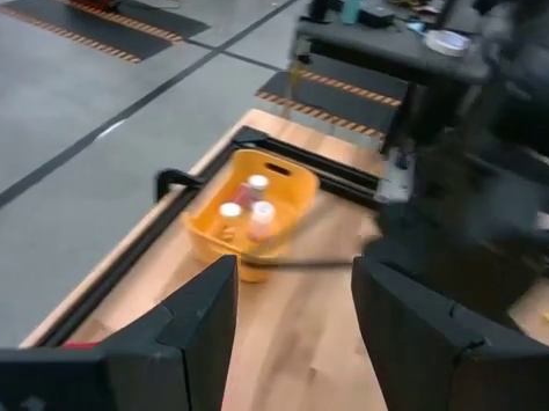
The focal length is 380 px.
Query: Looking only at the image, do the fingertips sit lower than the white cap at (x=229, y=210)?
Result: yes
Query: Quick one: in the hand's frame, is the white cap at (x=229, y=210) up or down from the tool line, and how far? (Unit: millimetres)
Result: down by 134 mm
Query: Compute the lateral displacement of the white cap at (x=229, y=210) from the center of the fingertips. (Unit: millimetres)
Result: left by 59 mm
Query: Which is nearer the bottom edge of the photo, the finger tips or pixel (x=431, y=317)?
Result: pixel (x=431, y=317)
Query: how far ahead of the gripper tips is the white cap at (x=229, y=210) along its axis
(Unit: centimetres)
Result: 40.8 cm
